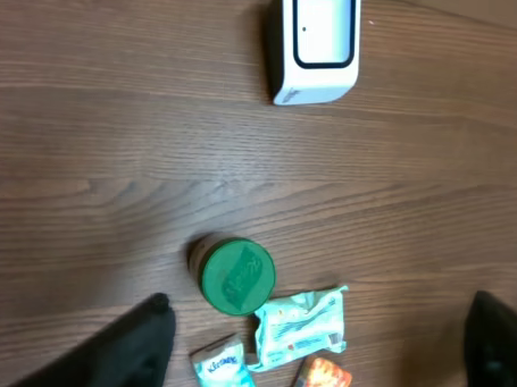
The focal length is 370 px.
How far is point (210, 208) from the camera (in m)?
0.393
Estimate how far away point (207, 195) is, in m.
0.393
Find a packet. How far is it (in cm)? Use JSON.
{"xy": [301, 318], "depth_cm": 39.9}
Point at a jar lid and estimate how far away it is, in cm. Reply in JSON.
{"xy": [239, 271], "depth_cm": 31.9}
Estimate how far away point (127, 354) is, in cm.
6.7
